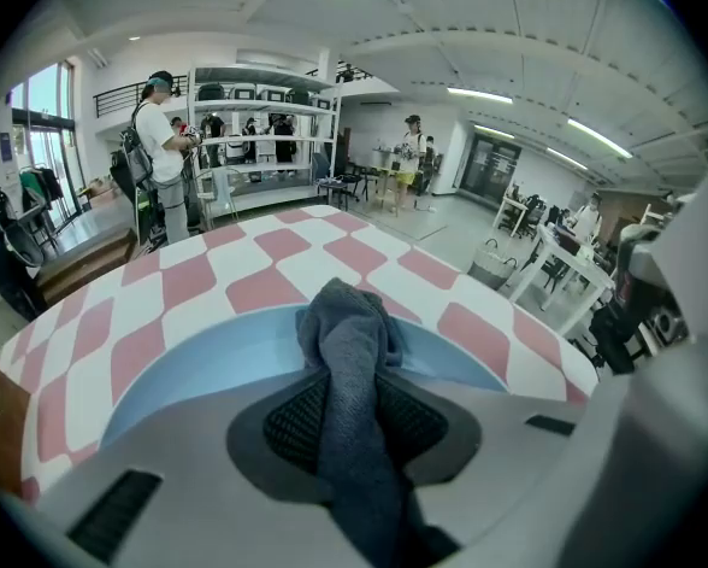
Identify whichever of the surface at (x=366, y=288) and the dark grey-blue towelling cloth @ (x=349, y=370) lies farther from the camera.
surface at (x=366, y=288)
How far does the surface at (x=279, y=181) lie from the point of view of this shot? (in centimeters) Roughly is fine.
289
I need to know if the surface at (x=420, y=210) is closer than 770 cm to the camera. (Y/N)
Y
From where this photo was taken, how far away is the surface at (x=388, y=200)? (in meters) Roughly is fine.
3.01
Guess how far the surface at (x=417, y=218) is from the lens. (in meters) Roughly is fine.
2.94
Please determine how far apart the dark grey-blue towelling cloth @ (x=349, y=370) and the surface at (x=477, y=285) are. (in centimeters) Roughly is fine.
24
